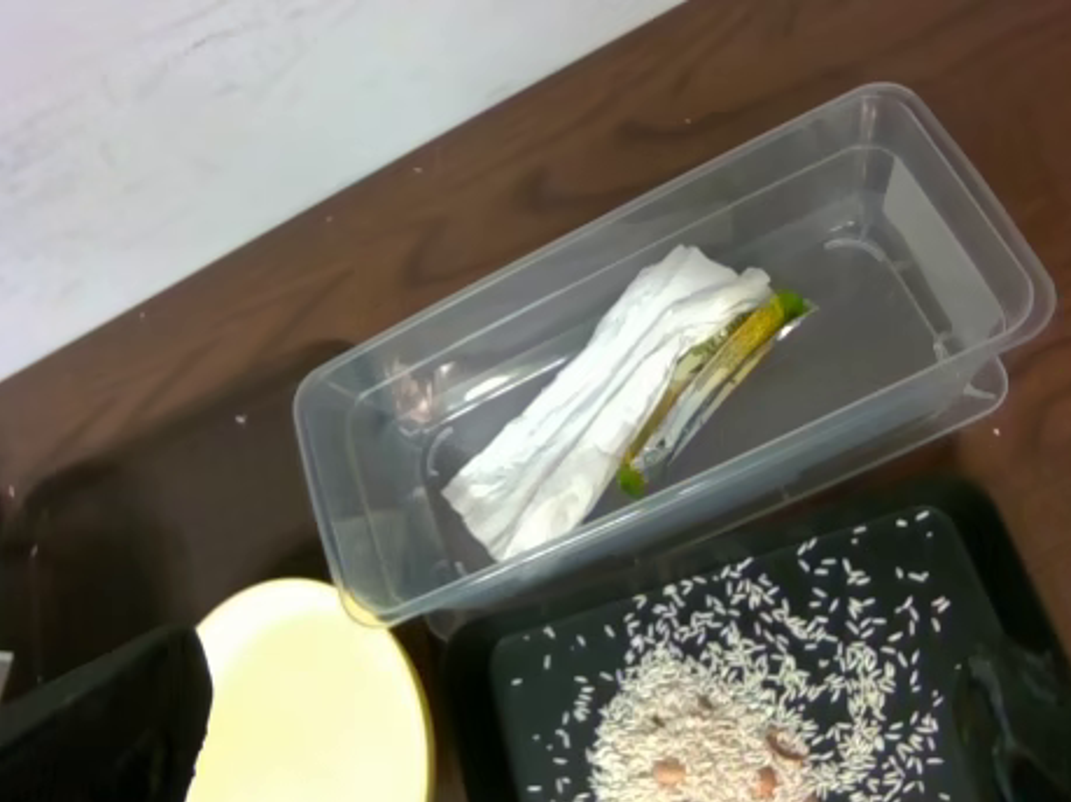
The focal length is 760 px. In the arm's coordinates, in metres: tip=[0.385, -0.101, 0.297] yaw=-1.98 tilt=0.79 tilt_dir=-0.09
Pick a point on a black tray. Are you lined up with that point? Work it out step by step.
Black tray: at (934, 523)
Spot straight below the gripper: (761, 672)
Error right in the picture ≈ 0.086 m
Error up in the picture ≈ 0.068 m
Picture right, in the arm's axes = (cos(yaw), sin(yaw)) = (cos(-1.98), sin(-1.98)) = (-0.398, -0.917)
Picture up, in the arm's axes = (-sin(yaw), cos(yaw)) = (0.917, -0.398)
Move = error right × picture right + error up × picture up = 0.086 × (-0.398, -0.917) + 0.068 × (0.917, -0.398) = (0.028, -0.106) m
New position = tip + move = (0.385, -0.101) + (0.028, -0.106) = (0.413, -0.207) m
Length of the move = √(0.028² + (-0.106)²) = 0.110 m
Lined up (within 0.02 m)? 0.110 ≥ 0.02, so no
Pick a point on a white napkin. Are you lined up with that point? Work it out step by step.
White napkin: at (523, 490)
Spot straight below the gripper: (761, 672)
Error right in the picture ≈ -0.117 m
Error up in the picture ≈ 0.092 m
Picture right, in the arm's axes = (cos(yaw), sin(yaw)) = (cos(-1.98), sin(-1.98)) = (-0.398, -0.917)
Picture up, in the arm's axes = (-sin(yaw), cos(yaw)) = (0.917, -0.398)
Move = error right × picture right + error up × picture up = -0.117 × (-0.398, -0.917) + 0.092 × (0.917, -0.398) = (0.131, 0.071) m
New position = tip + move = (0.385, -0.101) + (0.131, 0.071) = (0.516, -0.030) m
Length of the move = √(0.131² + 0.071²) = 0.149 m
Lined up (within 0.02 m)? 0.149 ≥ 0.02, so no
